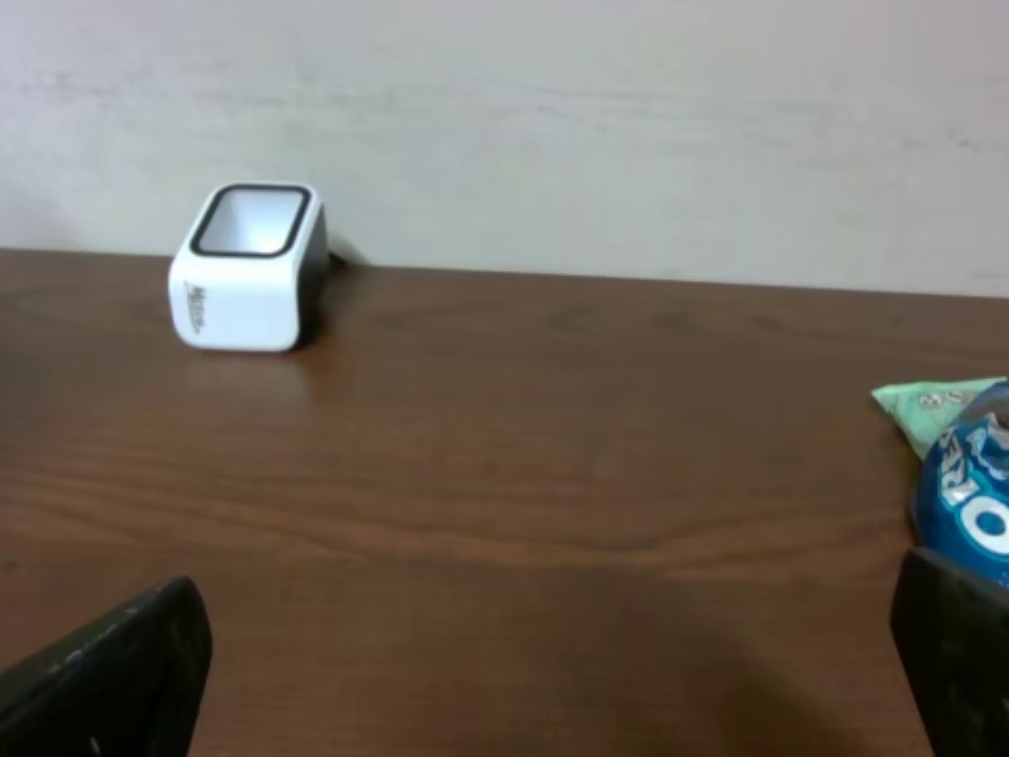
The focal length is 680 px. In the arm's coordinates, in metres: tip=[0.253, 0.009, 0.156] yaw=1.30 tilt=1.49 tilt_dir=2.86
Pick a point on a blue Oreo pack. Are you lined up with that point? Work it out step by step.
Blue Oreo pack: pixel (999, 516)
Spot straight below the gripper: below the image
Offset right in the image ≈ 0.215 m
Offset up in the image ≈ 0.171 m
Image right, in the arm's axes = (cos(yaw), sin(yaw)) = (cos(1.30), sin(1.30)) = (0.267, 0.964)
Image up, in the arm's axes = (-sin(yaw), cos(yaw)) = (-0.964, 0.267)
Move = offset right · image right + offset up · image up = 0.215 · (0.267, 0.964) + 0.171 · (-0.964, 0.267) = (-0.107, 0.253) m
New position = tip + move = (0.253, 0.009) + (-0.107, 0.253) = (0.146, 0.262) m
Length of the move = √((-0.107)² + 0.253²) = 0.275 m
Lined up (within 0.02 m)? 0.275 ≥ 0.02, so no
